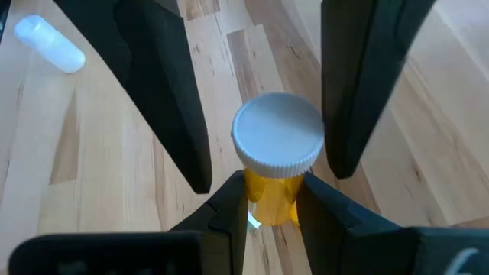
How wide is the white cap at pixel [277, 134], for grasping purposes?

Roughly 1.0 in

